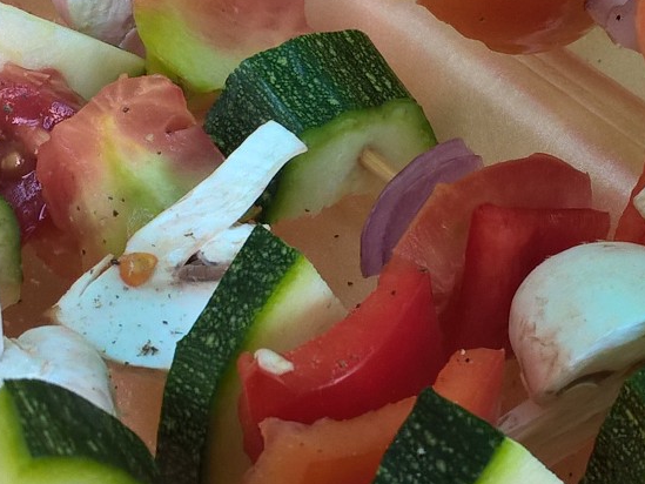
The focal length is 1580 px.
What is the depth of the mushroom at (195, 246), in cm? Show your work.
Endpoints: (265, 122), (113, 362)
True span ≈ 4.3 cm
Span in the image = √((265 - 113)² + (362 - 122)²) = 284 px
Depth = focal length × true span / span in the image = 1580 × 4.3 / 284 = 23.9 cm
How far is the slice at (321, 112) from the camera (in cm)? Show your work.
Endpoints: (225, 154), (386, 61)
True span ≈ 3.1 cm
Span in the image = √((386 - 225)² + (154 - 61)²) = 186 px
Depth = focal length × true span / span in the image = 1580 × 3.1 / 186 = 26.3 cm
